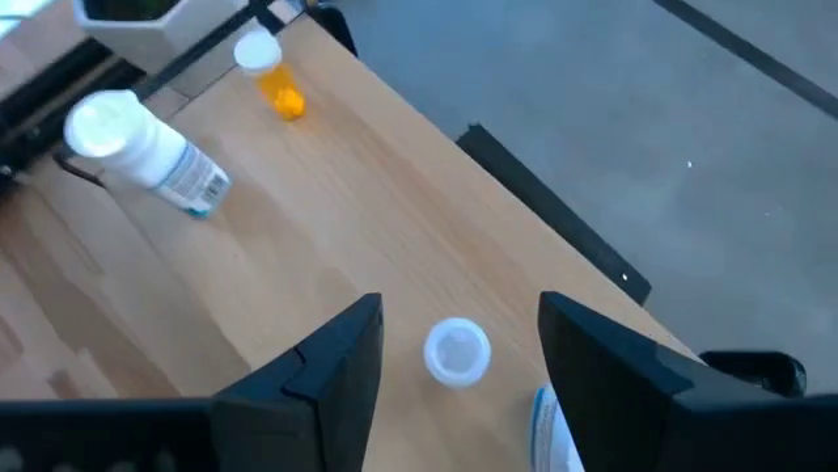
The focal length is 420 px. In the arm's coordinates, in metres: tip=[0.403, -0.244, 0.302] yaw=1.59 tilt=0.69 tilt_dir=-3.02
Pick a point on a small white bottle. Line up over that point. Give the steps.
Small white bottle: pixel (457, 353)
Spot straight below the gripper: (468, 341)
Error right in the image ≈ -0.005 m
Error up in the image ≈ -0.005 m
Image right, in the arm's axes = (cos(yaw), sin(yaw)) = (cos(1.59), sin(1.59)) = (-0.019, 1.000)
Image up, in the arm's axes = (-sin(yaw), cos(yaw)) = (-1.000, -0.019)
Move = error right * image right + error up * image up = -0.005 * (-0.019, 1.000) + (-0.005) * (-1.000, -0.019) = (0.005, -0.005) m
Target = tip + move = (0.403, -0.244) + (0.005, -0.005) = (0.408, -0.249) m
Length of the move = sqrt(0.005^2 + (-0.005)^2) = 0.007 m
Already lined up (within 0.02 m)? 0.007 < 0.02, so yes
